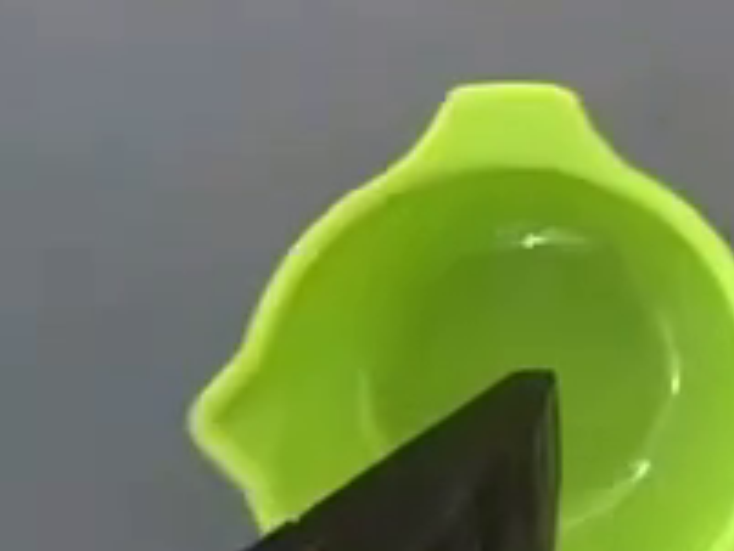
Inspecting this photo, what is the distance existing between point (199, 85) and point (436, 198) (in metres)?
0.054

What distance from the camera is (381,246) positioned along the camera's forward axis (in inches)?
6.09

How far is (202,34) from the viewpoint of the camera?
0.617 feet

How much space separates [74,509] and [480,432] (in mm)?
119

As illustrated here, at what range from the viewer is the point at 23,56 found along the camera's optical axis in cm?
19.3

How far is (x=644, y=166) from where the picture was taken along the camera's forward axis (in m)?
0.179

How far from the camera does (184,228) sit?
0.191 meters

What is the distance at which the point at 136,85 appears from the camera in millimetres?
190

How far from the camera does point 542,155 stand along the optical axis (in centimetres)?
14.1

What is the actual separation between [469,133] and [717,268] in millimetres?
34

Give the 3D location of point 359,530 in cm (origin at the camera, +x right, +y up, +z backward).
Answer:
(0.0, -1.6, -7.7)

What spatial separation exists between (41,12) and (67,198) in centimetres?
2.8

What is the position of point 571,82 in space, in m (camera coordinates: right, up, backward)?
(0.031, 0.030, -0.180)

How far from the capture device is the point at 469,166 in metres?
0.143

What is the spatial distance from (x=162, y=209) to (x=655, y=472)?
84 millimetres

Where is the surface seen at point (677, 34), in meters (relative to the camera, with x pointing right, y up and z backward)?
(0.047, 0.037, -0.177)

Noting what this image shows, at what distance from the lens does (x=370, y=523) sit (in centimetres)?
7.8
